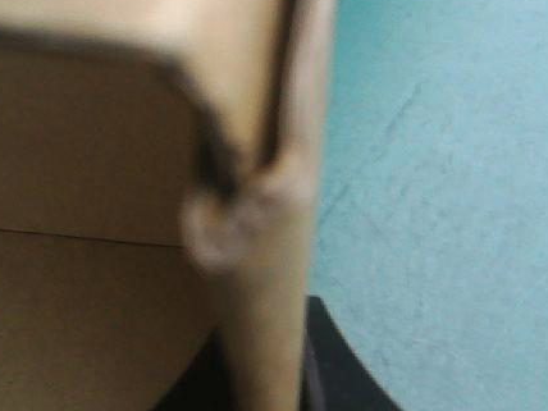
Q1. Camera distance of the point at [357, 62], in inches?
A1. 10.5 in.

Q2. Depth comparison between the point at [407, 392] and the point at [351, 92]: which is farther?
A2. The point at [351, 92].

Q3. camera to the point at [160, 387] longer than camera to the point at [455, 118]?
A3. No.

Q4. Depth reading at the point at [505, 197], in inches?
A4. 9.5 in.

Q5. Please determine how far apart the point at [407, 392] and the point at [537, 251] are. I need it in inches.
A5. 2.8 in.

